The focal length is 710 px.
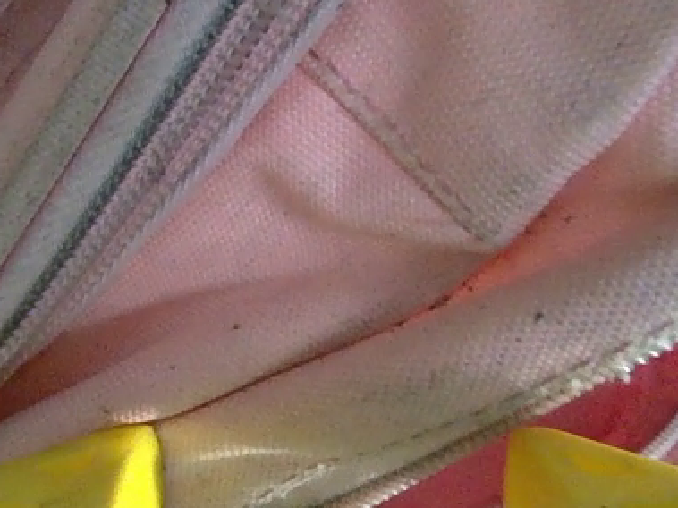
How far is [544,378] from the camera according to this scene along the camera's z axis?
0.078 meters

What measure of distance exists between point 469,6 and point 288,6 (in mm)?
19

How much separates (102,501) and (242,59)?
0.158ft

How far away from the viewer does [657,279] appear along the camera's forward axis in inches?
2.83

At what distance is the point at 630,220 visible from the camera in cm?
7.4

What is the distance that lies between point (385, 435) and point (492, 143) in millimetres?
35

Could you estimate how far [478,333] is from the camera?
3.09 inches

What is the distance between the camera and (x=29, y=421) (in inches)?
3.57

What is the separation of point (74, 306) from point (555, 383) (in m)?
0.057

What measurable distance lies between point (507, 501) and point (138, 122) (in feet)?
0.220

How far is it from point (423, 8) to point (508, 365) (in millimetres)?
39

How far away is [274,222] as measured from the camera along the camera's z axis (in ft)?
0.269

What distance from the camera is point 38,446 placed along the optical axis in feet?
0.292

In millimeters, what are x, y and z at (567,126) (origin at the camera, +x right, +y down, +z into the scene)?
(23, -13, 71)

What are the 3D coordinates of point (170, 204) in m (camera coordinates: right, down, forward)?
(-0.019, -0.006, 0.081)

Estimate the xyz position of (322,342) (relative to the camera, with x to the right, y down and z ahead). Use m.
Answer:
(-0.002, 0.010, 0.084)

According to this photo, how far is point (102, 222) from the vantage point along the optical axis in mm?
81

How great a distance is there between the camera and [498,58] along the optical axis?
0.072m
